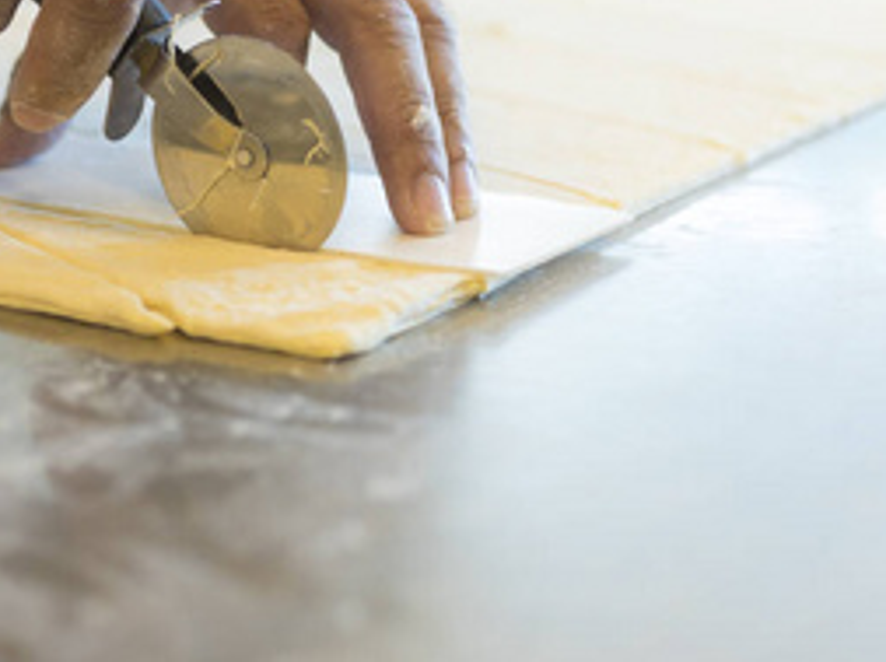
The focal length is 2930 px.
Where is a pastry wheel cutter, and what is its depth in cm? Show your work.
Pixel: (232, 134)
Endpoints: (131, 36), (334, 225)
Size in pixels = sqrt((334 - 131)^2 + (225 - 36)^2) = 277 px
Physical size ≈ 8.4 cm
Distance = focal length * physical size / size in pixels = 2930 * 8.4 / 277 = 88.9 cm
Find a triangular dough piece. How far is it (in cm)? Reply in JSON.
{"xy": [239, 278], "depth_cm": 85.9}
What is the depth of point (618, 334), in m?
0.839
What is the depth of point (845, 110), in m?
1.105
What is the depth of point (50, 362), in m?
0.807
